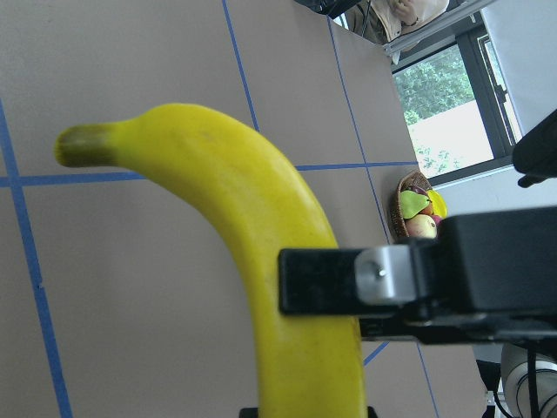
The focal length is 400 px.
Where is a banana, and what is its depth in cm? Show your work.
Location: (194, 150)
Edges: (138, 116), (365, 402)
Apparent size = sqrt((365 - 138)^2 + (402 - 116)^2) = 365 px
Actual size: about 14.4 cm
Distance = focal length * actual size / apparent size = 400 * 14.4 / 365 = 15.8 cm
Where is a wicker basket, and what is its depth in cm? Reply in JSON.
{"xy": [414, 178], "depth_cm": 116.9}
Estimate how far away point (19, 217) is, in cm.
38.5
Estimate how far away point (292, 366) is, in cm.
13.8
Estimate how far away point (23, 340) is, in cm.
36.3
